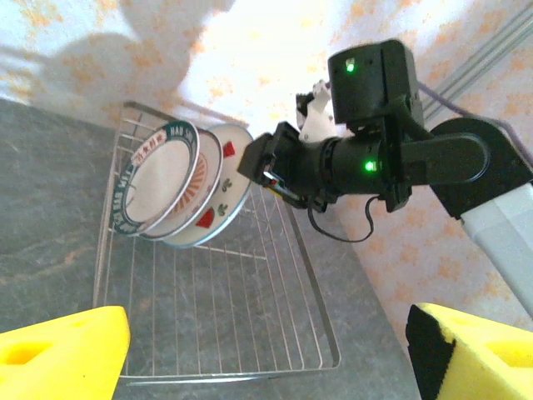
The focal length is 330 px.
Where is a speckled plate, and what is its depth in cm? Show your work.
Location: (202, 185)
Edges: (164, 238), (217, 139)
Apparent size = √((217 - 164)² + (238 - 139)²) = 112 px
Actual size ≈ 15.4 cm
Distance = focal length · actual size / apparent size = 330 · 15.4 / 112 = 45.4 cm
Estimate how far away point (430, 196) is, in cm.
77.9
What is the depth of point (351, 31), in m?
0.593
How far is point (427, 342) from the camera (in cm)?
8.1
